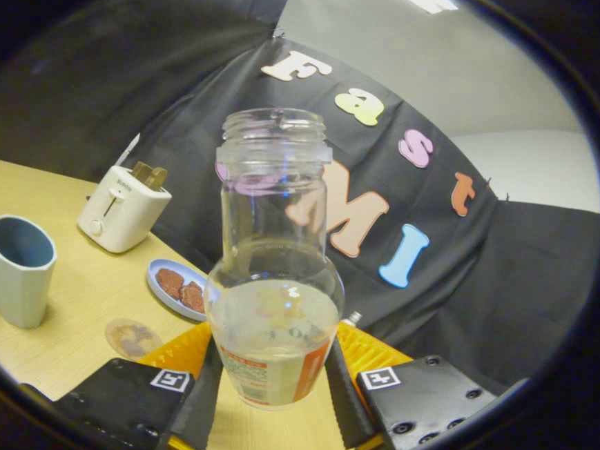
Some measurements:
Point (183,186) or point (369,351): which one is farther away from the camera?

point (183,186)

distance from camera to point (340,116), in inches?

38.7 in

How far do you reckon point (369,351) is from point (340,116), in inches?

44.5 in

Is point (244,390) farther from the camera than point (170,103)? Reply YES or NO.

NO

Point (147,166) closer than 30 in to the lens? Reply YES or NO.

YES

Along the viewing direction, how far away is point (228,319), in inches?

3.1 in

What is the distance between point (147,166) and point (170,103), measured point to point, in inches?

26.5 in

